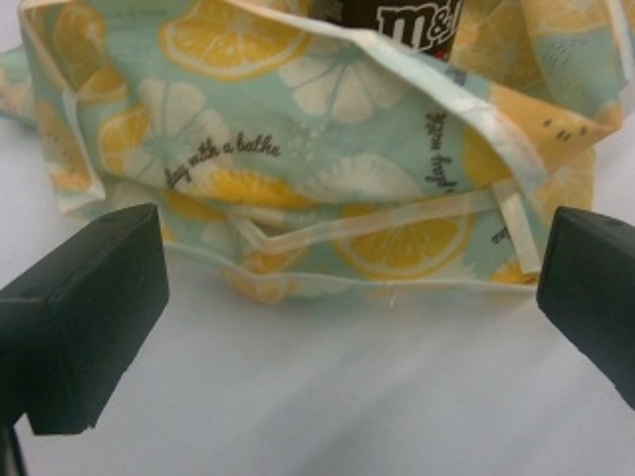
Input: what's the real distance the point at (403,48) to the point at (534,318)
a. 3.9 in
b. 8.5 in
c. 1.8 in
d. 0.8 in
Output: a
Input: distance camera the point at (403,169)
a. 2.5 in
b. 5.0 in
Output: b
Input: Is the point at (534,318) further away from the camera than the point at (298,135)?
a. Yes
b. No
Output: a
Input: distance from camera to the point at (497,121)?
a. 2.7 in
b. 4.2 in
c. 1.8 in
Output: b
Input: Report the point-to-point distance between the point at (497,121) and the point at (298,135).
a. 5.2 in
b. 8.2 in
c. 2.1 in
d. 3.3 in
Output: c
